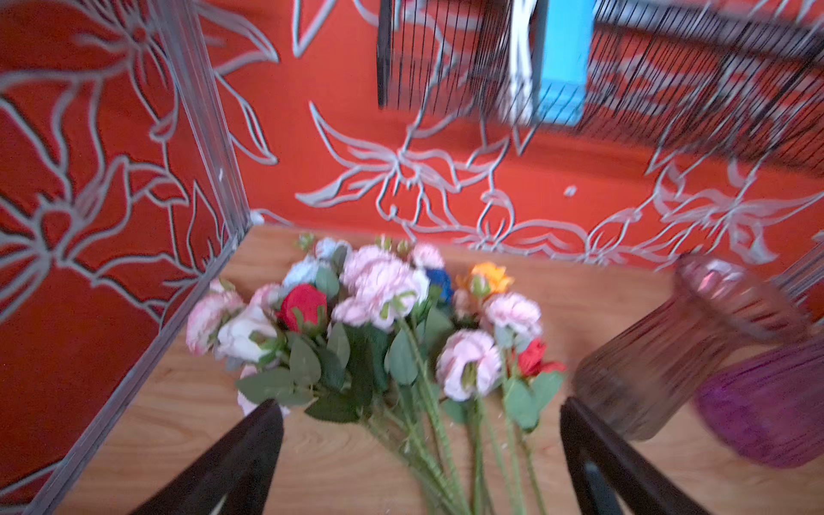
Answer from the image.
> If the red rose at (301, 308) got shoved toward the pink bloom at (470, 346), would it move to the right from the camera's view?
Yes
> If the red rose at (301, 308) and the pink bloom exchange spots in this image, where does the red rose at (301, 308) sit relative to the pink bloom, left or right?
Right
